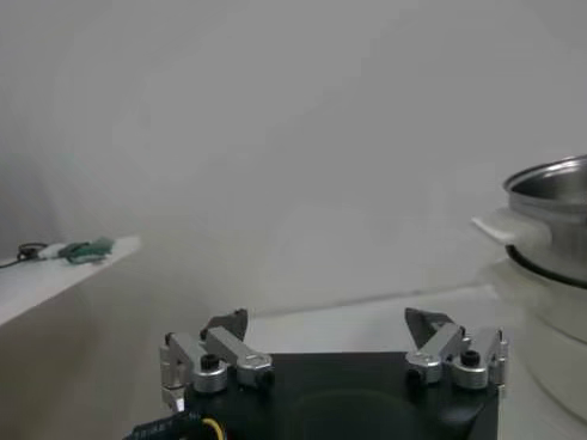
From where the camera sits, does the spot at x=566, y=280 lie nearer than the spot at x=433, y=108?
yes
How far off is the spot at x=106, y=329 from whoever took this picture? Report lengths in inches. Round it.
Around 32 inches.
The spot at x=438, y=90: how much farther than the spot at x=506, y=330? Report lengths in inches. Round it.
The gap is 4 inches.
